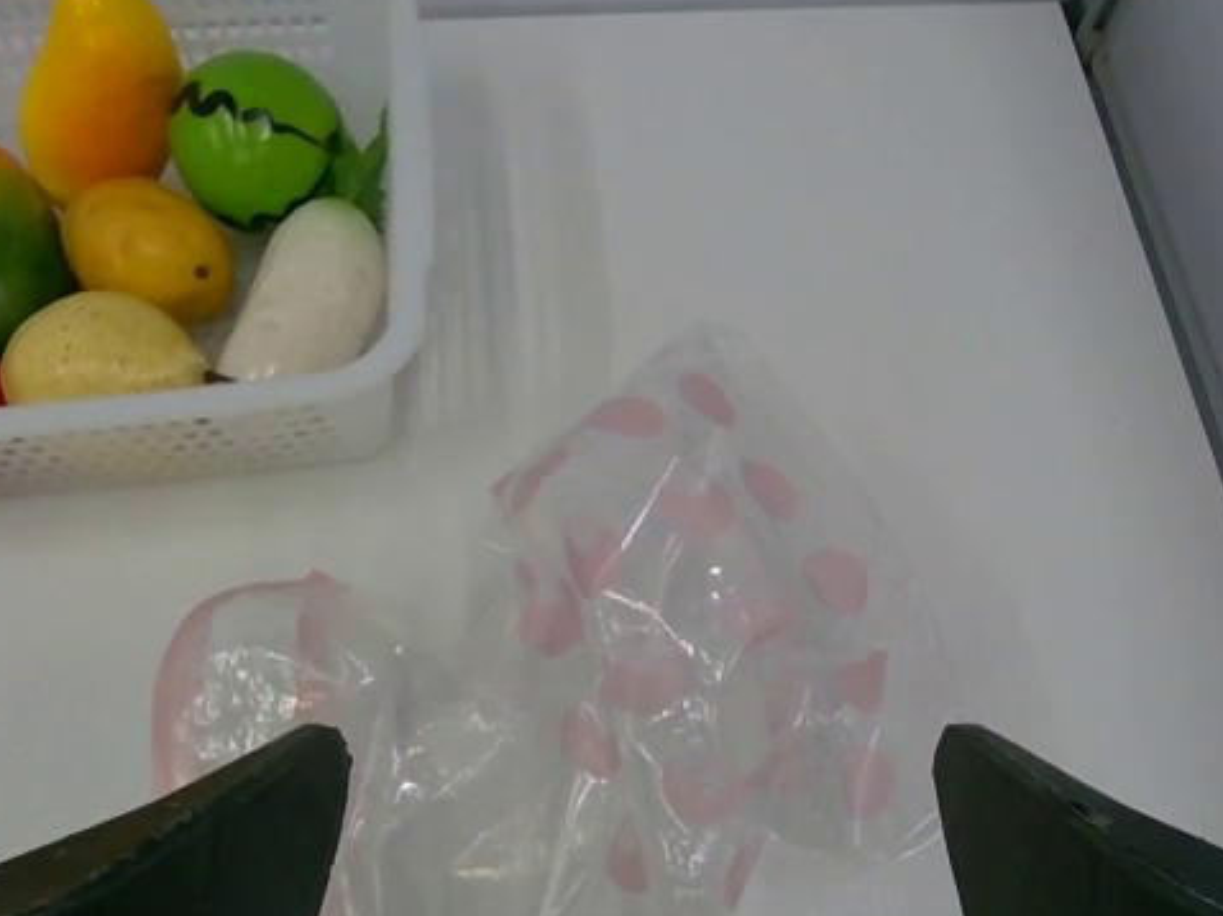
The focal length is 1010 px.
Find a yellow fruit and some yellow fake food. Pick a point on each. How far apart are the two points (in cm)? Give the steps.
Yellow fruit: pixel (136, 239), depth ≈ 44.6 cm
Yellow fake food: pixel (103, 85), depth ≈ 45.8 cm
Difference across the image ≈ 7.9 cm
Depth difference = 45.8 - 44.6 = 1.2 cm
Distance = √(difference across the image² + depth difference²) = √(7.9² + 1.2²) = 8.0 cm
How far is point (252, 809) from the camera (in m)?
0.113
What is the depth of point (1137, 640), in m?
0.446
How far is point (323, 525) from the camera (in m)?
0.461
